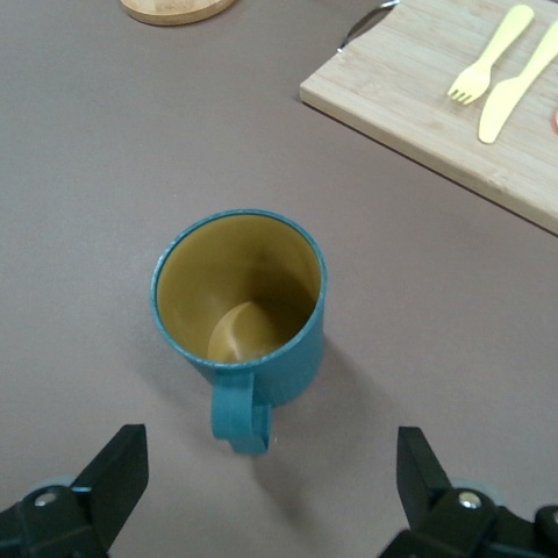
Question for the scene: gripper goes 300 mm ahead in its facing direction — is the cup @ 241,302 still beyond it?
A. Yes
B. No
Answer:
B. No
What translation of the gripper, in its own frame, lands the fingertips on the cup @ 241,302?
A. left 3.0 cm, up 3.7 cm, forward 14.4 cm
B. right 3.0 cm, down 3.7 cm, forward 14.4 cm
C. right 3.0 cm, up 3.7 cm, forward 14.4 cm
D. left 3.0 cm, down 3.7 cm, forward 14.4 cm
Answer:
A. left 3.0 cm, up 3.7 cm, forward 14.4 cm
